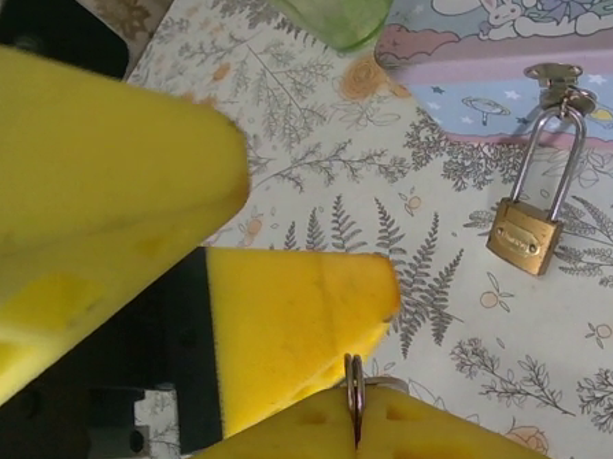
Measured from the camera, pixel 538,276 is 0.237 m away.
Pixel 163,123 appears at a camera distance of 0.071 m.
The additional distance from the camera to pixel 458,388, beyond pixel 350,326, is 0.101 m.
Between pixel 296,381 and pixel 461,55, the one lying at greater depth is pixel 461,55.
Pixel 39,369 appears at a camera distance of 0.076 m.
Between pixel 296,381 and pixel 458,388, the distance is 0.127 m.
